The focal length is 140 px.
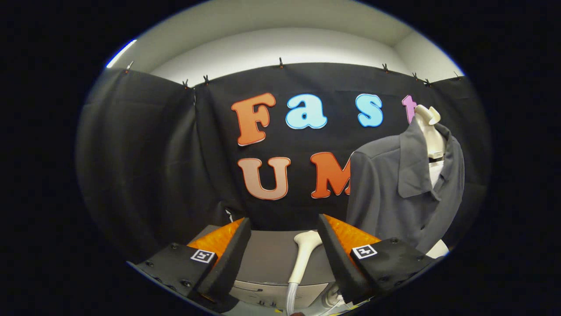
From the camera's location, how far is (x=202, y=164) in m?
0.931

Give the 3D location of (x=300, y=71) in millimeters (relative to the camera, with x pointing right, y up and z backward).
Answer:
(113, 743, -805)

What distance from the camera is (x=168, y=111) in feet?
2.168

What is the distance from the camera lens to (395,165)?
22.3cm

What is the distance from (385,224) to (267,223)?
0.958m

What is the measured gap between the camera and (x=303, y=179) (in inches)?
35.42

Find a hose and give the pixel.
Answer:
(291, 298)

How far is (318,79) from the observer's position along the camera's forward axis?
79.4 cm

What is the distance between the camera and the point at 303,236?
45.0 centimetres

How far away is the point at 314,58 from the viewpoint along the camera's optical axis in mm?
786

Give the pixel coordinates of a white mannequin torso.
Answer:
[428,127]

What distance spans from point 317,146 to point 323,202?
1.391 feet

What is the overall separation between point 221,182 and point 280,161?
48.6 centimetres

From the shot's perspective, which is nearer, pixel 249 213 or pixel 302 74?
pixel 302 74

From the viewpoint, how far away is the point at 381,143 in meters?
0.242

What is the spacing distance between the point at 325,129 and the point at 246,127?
1.662 ft

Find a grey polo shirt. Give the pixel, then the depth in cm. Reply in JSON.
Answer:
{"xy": [402, 193], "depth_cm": 21.0}

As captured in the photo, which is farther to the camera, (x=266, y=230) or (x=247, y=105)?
(x=266, y=230)

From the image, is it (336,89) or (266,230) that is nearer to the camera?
(336,89)

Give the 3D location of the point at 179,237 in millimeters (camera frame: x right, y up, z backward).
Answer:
(-690, -551, -624)
